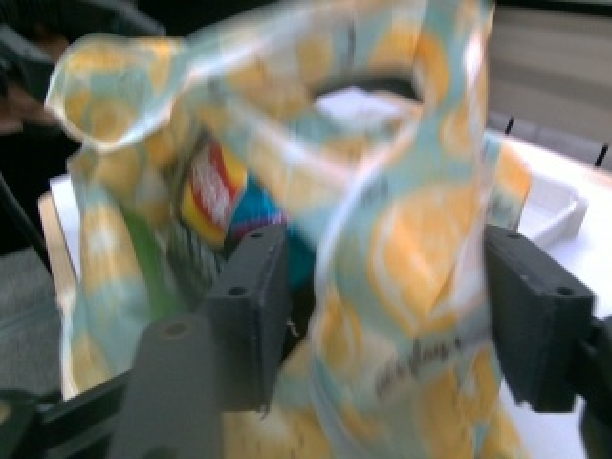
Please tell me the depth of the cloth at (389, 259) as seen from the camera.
roughly 8.0 cm

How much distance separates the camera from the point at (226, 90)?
roughly 14.0 cm

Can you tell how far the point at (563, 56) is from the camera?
roughly 130.2 cm

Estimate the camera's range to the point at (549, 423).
roughly 23.4 cm

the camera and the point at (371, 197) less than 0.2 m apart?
yes

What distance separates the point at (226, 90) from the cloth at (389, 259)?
roughly 8.9 cm

